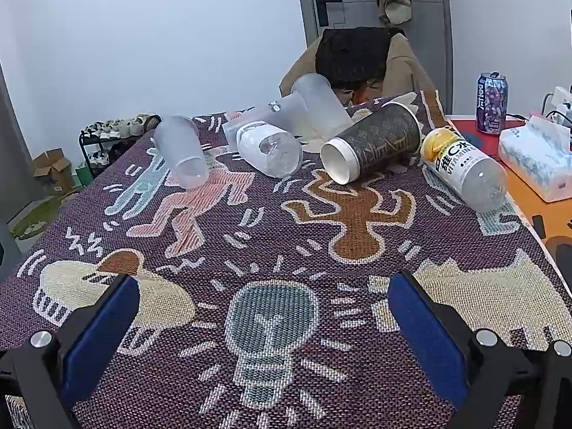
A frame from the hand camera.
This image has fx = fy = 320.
### With a horizontal ruler's zero at the left edge of the photo, which has the smaller reading, the tissue pack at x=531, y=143 or the frosted plastic cup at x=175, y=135?
the frosted plastic cup

### From the camera's viewpoint, should the tissue pack be moved left or right to close the sideways gap to the frosted plastic cup?
left

